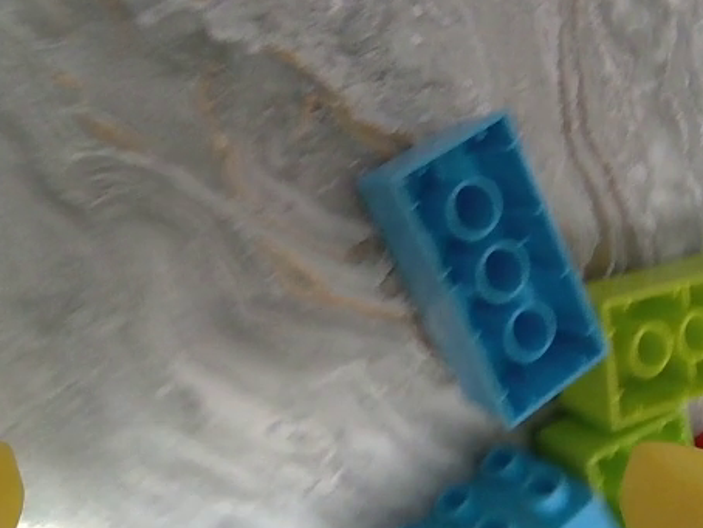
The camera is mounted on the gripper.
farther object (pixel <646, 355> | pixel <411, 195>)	pixel <646, 355>
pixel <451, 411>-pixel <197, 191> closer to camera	pixel <197, 191>
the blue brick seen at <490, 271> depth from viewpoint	14.1 centimetres
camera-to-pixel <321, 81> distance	14.0 centimetres
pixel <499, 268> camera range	14.0 centimetres
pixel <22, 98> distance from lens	11.7 centimetres
